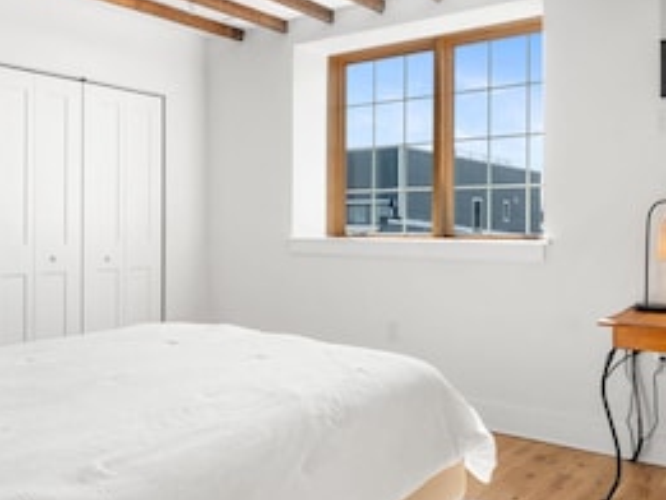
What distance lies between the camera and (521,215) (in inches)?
147

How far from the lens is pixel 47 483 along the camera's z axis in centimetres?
132

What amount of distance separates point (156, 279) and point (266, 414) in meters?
3.17

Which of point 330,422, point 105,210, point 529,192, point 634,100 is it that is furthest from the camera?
point 105,210

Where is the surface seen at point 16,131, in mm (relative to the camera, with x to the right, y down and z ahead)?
(-1741, -666, 3926)

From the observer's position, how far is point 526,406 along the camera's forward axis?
11.5 feet

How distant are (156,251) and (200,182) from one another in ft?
1.99

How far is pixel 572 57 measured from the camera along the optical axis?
130 inches

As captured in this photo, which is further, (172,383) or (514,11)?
(514,11)

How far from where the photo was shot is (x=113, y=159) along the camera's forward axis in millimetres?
4386

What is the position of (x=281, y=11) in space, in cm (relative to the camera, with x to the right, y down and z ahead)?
(-30, -150, 428)

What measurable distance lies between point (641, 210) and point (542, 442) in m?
1.28

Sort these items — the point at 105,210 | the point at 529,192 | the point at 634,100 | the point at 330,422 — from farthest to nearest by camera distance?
1. the point at 105,210
2. the point at 529,192
3. the point at 634,100
4. the point at 330,422

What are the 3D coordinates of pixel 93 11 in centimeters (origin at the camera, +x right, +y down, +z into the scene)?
(-143, -145, 421)

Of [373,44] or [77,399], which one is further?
[373,44]

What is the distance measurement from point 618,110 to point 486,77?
936 millimetres

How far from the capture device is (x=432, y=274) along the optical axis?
153 inches

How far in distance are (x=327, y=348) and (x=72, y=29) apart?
285 centimetres

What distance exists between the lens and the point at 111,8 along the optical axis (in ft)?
14.0

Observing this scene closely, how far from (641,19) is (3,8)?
3343mm

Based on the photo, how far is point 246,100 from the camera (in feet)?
15.4

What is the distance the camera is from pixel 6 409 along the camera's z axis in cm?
176

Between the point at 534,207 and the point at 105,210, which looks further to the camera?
the point at 105,210
